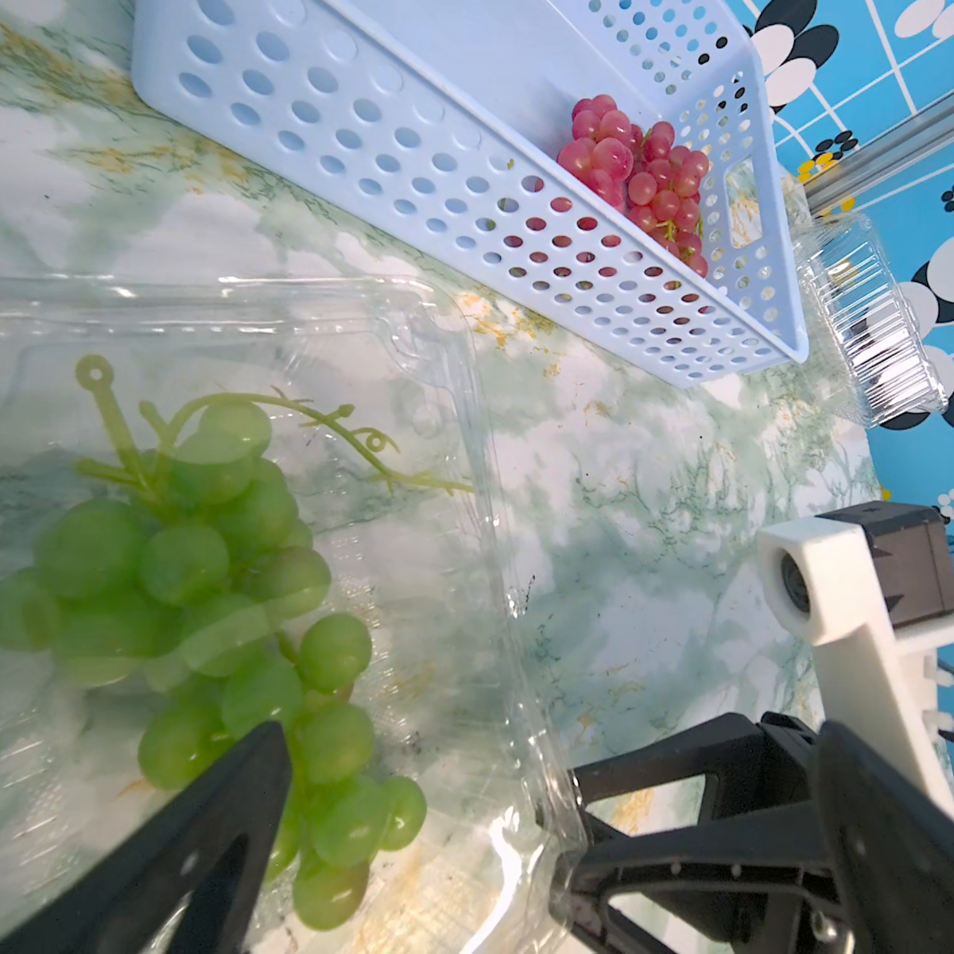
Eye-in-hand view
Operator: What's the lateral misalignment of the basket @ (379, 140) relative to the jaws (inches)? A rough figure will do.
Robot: Left: 2 in
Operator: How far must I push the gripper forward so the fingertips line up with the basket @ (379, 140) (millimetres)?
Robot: 151 mm
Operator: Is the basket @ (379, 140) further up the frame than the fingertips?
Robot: Yes
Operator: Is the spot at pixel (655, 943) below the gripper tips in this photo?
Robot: Yes
